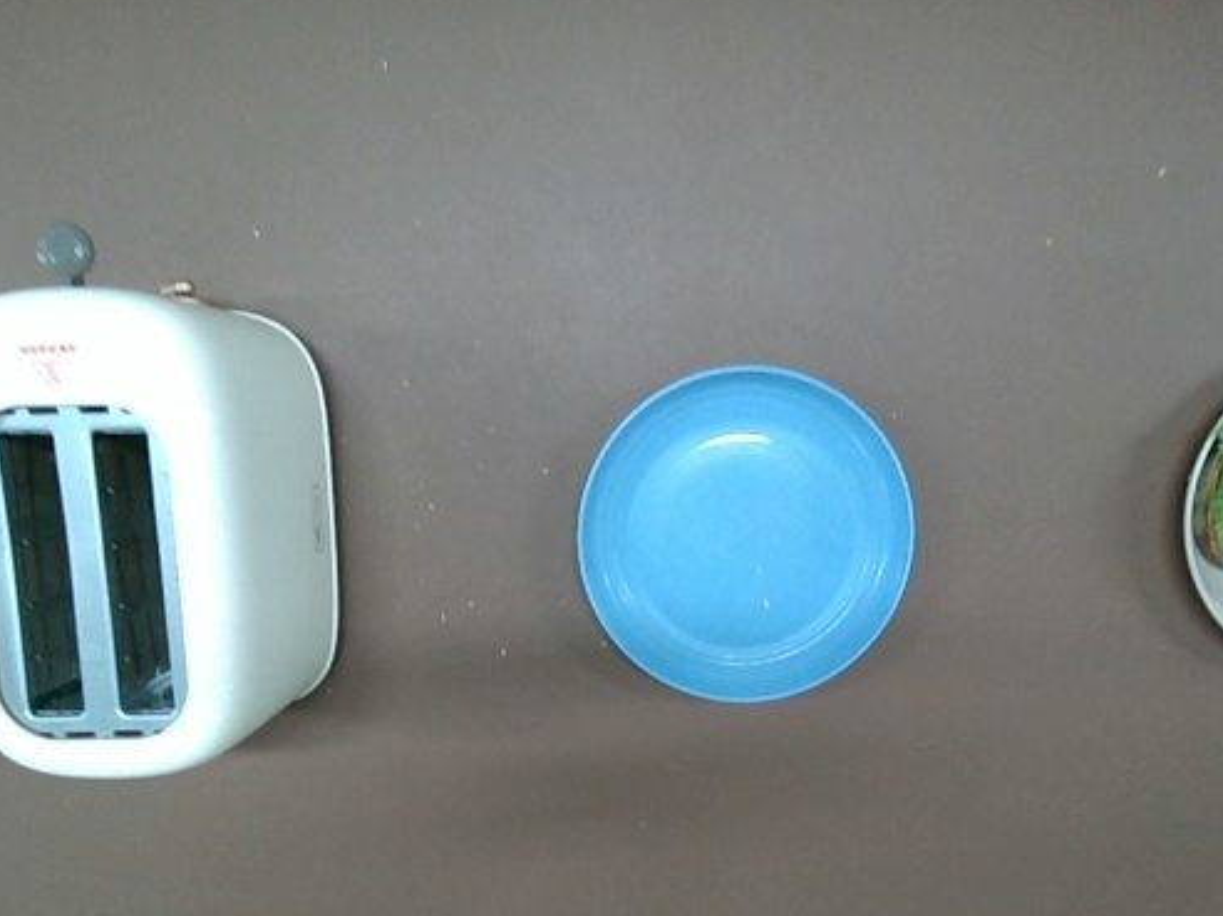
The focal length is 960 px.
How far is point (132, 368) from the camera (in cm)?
40.9
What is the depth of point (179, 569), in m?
0.421
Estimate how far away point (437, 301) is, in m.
0.561
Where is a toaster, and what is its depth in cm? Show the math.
Pixel: (130, 460)
Edge pixels: (125, 292), (143, 776)
Span in pixels = sqrt((143 - 125)**2 + (776 - 292)**2) = 484 px
Real span ~ 21.6 cm
Distance = focal length * real span / span in pixels = 960 * 21.6 / 484 = 42.8 cm
